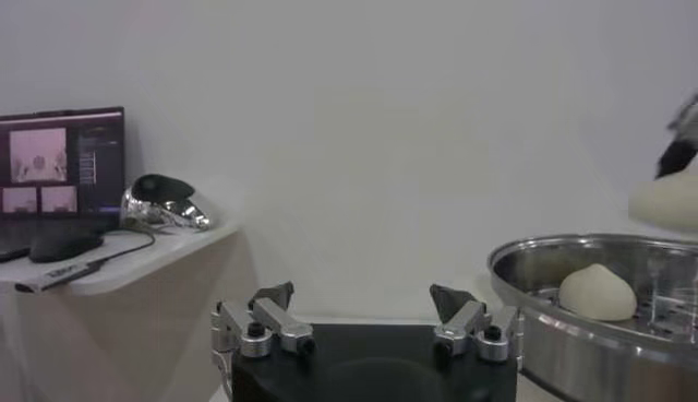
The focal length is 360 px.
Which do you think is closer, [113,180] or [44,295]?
[113,180]

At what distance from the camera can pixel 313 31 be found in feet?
2.30

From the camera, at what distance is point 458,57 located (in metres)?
0.65

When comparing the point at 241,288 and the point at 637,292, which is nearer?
the point at 637,292

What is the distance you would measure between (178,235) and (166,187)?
0.380 feet

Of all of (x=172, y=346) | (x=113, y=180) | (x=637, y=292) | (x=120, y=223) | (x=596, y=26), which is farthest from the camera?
(x=172, y=346)

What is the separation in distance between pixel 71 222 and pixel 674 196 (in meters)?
1.06

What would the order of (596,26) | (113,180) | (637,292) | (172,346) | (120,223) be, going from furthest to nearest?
(172,346) > (113,180) > (120,223) > (596,26) > (637,292)

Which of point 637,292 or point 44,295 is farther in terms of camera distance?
point 44,295

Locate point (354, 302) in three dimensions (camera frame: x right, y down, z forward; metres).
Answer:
(0.009, 0.209, 0.755)

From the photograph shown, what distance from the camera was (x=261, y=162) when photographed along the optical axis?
75.9cm

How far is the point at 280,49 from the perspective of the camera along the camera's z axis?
72.1 cm

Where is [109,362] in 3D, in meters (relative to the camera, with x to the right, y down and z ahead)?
(-0.623, 0.411, 0.916)

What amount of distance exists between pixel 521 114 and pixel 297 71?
43.5 cm

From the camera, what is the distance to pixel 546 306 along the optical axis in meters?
0.28

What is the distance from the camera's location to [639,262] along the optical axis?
1.449ft

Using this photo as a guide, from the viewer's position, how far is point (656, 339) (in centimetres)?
22.8

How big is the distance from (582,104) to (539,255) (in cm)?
32.4

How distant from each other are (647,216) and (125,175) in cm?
94.7

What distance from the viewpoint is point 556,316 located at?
0.27 m

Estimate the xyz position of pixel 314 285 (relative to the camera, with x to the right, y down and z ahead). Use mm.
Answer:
(-77, 177, 769)

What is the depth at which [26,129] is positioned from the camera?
85.2 cm

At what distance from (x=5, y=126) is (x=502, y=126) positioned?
3.739 feet
